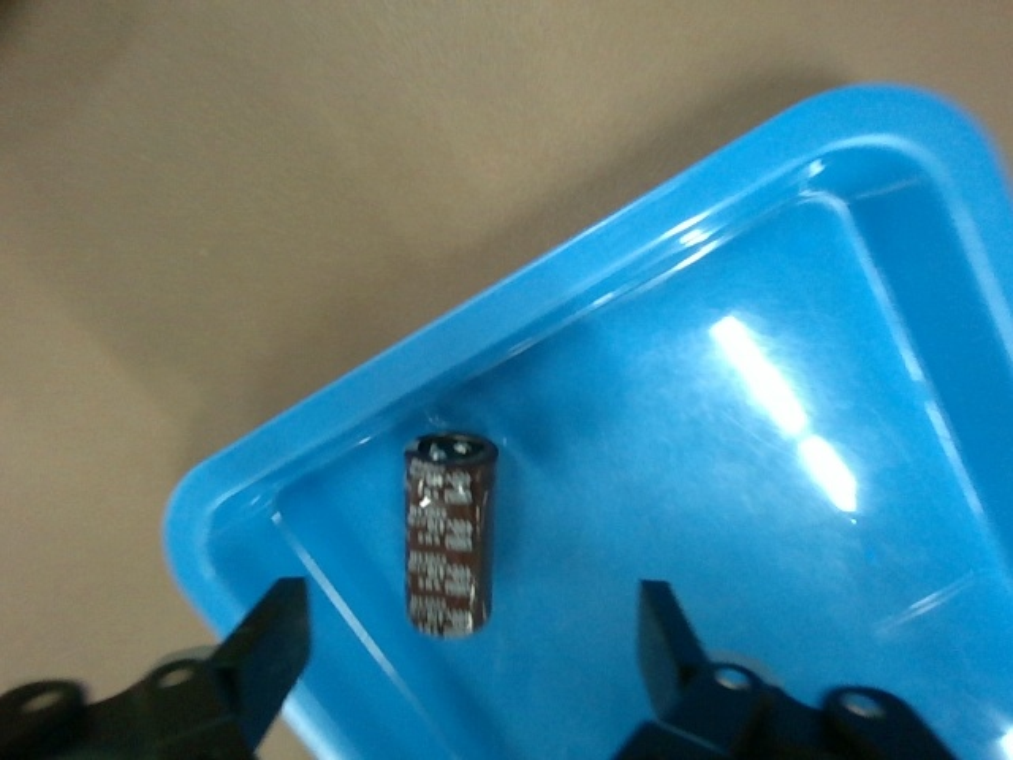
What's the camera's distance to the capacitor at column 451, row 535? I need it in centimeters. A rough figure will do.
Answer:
19 cm.
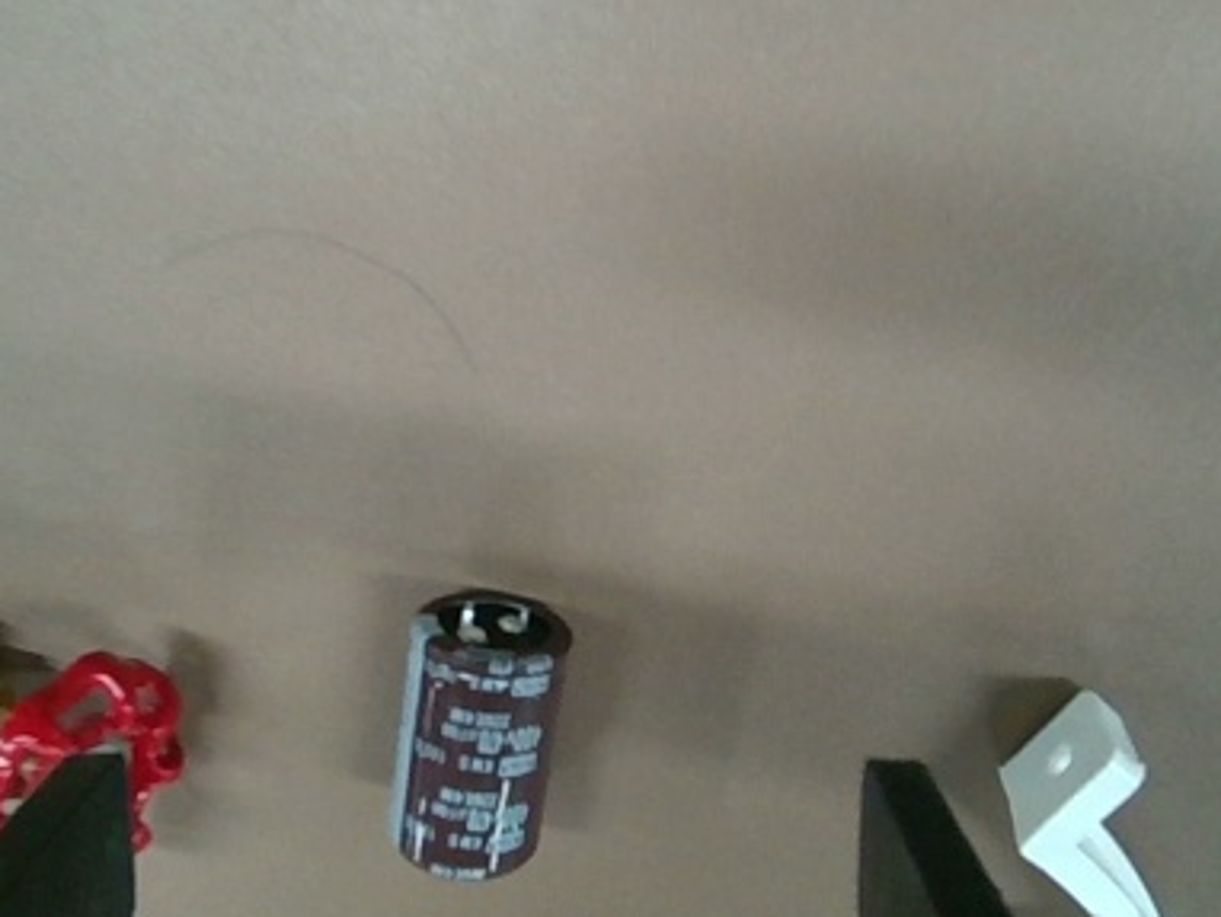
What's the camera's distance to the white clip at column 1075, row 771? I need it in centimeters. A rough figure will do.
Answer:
22 cm.
